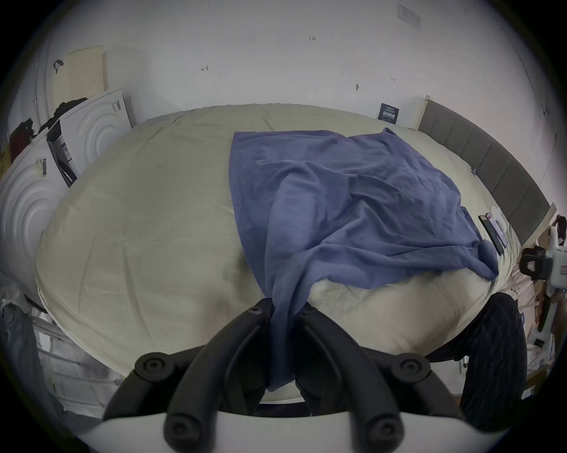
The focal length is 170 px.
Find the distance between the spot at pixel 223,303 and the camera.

approx. 159 millimeters

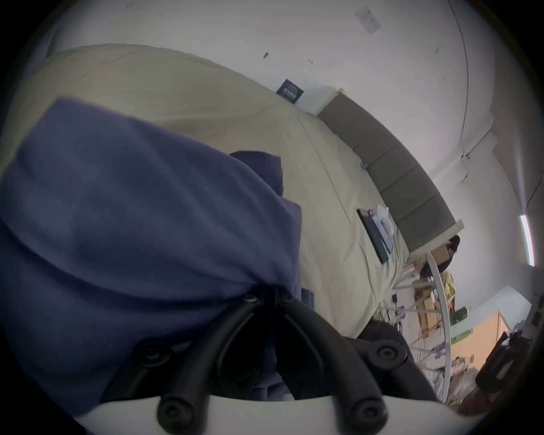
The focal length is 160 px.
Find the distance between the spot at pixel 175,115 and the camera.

approx. 154 millimeters

